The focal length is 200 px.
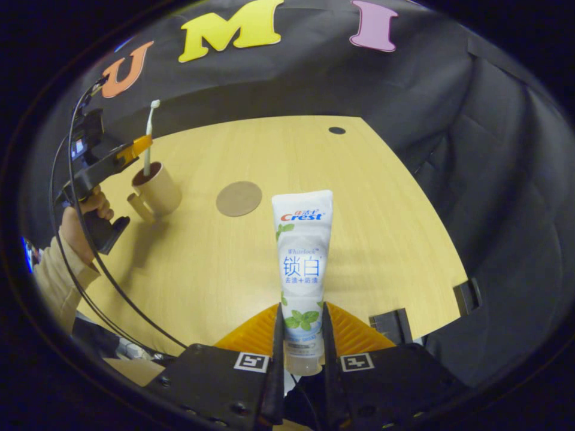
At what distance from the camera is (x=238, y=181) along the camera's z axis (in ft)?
1.379

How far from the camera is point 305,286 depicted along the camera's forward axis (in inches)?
4.54

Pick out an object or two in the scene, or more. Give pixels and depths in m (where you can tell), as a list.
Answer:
- toothbrush (148, 132)
- coaster (239, 198): 0.387 m
- toothpaste (302, 263): 0.118 m
- desktop (341, 239): 0.314 m
- cup (154, 188): 0.305 m

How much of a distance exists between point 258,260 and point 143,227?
300 mm

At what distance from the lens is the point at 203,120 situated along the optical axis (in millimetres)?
609

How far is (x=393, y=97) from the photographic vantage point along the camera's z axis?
504 mm

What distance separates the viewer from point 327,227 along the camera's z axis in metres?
0.122

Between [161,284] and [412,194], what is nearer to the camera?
[161,284]

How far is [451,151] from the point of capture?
52.3 centimetres

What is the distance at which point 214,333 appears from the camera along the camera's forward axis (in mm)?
223

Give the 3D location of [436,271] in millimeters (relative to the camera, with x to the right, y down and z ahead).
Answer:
(261, 113, 253)

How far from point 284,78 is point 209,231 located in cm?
58.6

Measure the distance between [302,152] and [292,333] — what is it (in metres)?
0.466

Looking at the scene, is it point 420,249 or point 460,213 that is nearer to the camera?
point 420,249

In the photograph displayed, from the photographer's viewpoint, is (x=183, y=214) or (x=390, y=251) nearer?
(x=390, y=251)

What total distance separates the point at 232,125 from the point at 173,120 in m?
0.261

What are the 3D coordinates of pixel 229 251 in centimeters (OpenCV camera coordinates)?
(-10.1, 6.8, 31.3)

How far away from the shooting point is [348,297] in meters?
0.251
